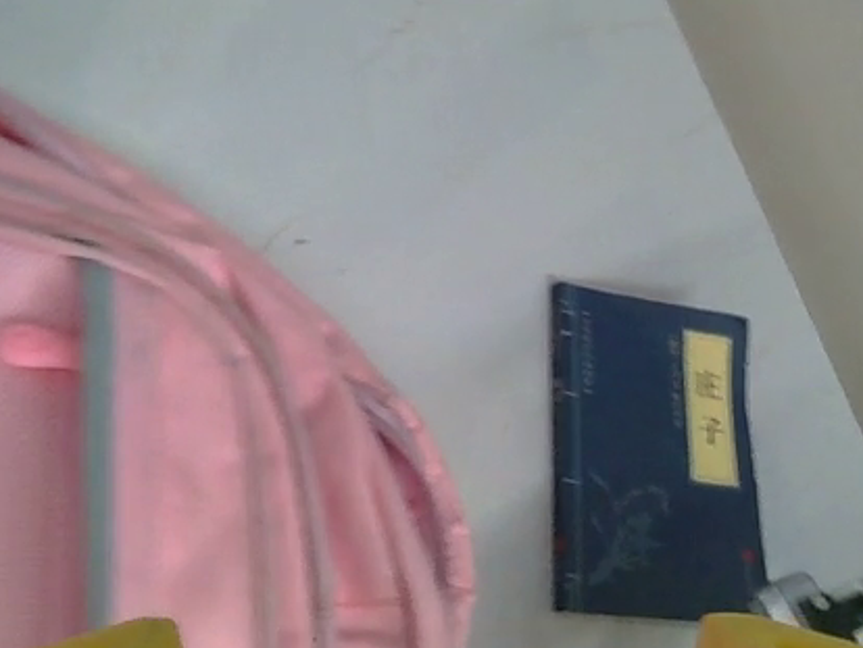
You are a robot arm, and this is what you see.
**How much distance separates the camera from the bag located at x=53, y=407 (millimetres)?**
256

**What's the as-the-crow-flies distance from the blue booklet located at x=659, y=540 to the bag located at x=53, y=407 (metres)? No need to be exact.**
0.32

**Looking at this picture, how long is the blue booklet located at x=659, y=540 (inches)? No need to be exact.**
7

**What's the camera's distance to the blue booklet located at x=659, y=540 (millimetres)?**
448

